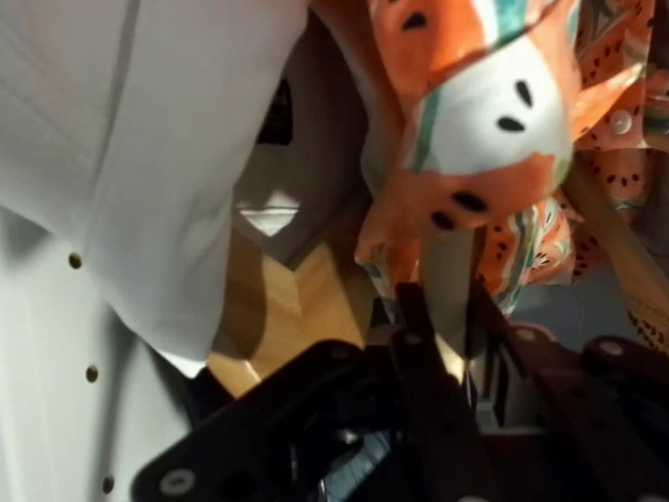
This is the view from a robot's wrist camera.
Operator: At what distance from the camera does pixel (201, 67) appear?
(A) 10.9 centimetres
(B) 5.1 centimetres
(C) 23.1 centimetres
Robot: A
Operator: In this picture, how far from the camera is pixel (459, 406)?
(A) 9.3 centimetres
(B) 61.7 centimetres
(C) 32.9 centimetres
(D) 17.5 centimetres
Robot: A
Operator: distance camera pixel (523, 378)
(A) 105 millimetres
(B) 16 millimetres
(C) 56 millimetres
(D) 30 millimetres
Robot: A
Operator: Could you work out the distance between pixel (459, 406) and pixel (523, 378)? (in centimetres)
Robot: 2.0 centimetres
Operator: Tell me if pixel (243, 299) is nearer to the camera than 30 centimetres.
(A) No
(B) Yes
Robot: B
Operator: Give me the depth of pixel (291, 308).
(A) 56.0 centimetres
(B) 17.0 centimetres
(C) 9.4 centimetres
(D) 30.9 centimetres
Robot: B
